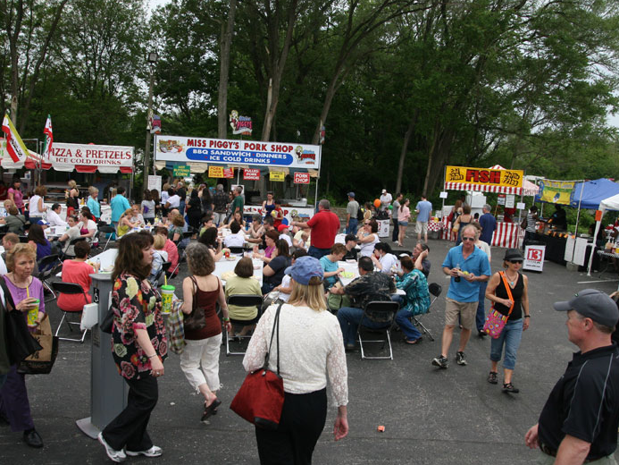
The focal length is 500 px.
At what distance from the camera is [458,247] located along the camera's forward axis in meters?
5.91

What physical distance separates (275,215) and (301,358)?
10447 millimetres

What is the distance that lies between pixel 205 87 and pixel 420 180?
624 inches

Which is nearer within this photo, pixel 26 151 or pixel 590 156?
pixel 26 151

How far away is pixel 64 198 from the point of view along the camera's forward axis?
21382mm

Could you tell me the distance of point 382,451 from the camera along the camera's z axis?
407 cm

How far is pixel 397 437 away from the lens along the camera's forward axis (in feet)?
14.1

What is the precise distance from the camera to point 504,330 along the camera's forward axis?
5.33 metres

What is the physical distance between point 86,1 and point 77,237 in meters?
28.0

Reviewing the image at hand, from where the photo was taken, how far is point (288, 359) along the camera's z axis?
2534mm

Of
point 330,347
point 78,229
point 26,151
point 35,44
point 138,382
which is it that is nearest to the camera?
point 330,347

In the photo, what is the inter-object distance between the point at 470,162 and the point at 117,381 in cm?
3287

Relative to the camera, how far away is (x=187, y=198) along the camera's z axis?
17.9m

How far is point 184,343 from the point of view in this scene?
4049 millimetres

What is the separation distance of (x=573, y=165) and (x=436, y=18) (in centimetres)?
1280

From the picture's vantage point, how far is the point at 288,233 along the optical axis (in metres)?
10.4

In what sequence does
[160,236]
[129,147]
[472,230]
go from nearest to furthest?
[472,230]
[160,236]
[129,147]

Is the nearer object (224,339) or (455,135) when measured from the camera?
(224,339)

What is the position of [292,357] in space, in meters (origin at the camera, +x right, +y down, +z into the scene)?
(-0.09, 0.64, 2.53)

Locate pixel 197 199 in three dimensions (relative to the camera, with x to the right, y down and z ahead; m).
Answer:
(-3.07, -0.89, 13.58)

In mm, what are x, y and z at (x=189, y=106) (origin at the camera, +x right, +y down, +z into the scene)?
(-7827, -8197, 32316)

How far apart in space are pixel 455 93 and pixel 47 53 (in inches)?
969

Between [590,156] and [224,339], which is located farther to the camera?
[590,156]
